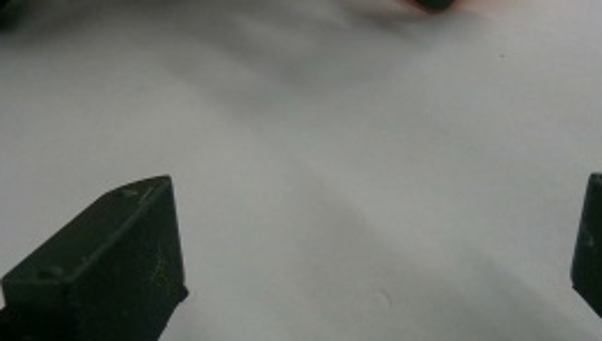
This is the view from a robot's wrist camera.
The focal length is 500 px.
Prompt: ok so the surface at (573,326) and the surface at (408,252), which one is further away from the camera in this shot
Answer in a sentence.
Response: Comparing the surface at (408,252) and the surface at (573,326), the more distant object is the surface at (408,252).

Prompt: In this picture, how far from the camera is the surface at (312,154)? Answer in a sentence.
Response: The range from the camera to the surface at (312,154) is 15.9 cm.

Prompt: What distance separates the surface at (310,172) from the surface at (408,252)? Answer in a sentence.
Response: Measured in 3D, the distance from the surface at (310,172) to the surface at (408,252) is 4.1 cm.

Prompt: What distance is the surface at (310,172) from the camera at? Answer in a sentence.
Response: The image puts the surface at (310,172) at a depth of 15.5 cm.

Prompt: Work out how far the surface at (69,147) is from the camera's viewpoint. Answer in a sentence.
Response: The estimated depth of the surface at (69,147) from the camera is 19.0 cm.

Prompt: distance camera the surface at (257,81)
Answer in a sentence.
Response: The distance between the lens and the surface at (257,81) is 18.3 cm.

